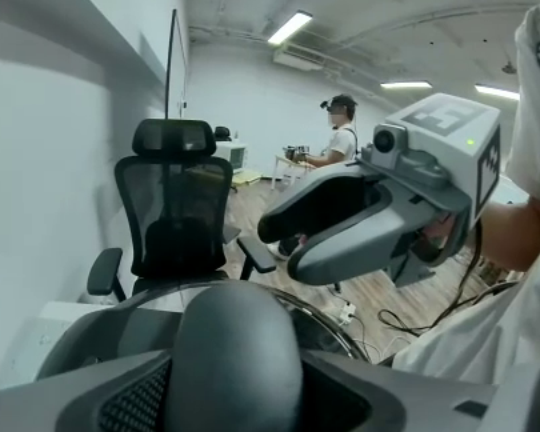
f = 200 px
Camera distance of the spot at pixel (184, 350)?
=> 6.7 centimeters.
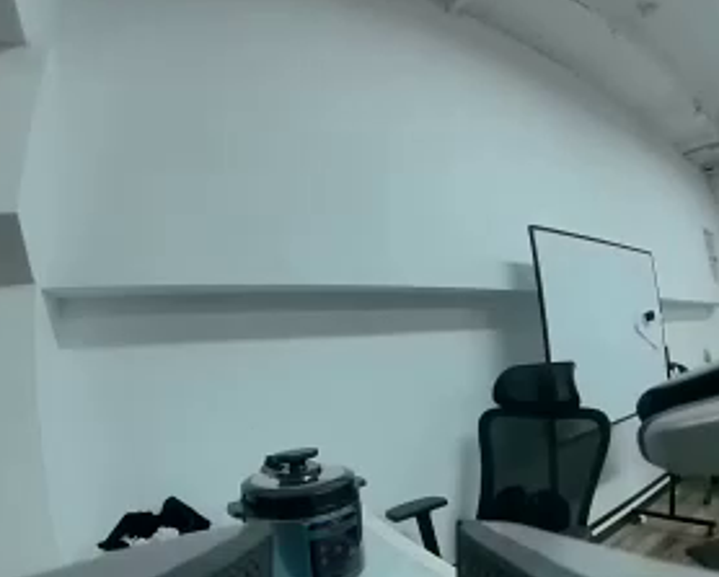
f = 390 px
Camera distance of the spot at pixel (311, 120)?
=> 133.7 centimeters.
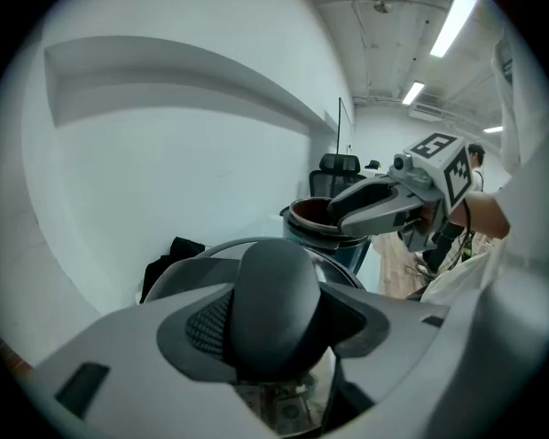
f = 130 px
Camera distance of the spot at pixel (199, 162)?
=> 46.9 centimeters.
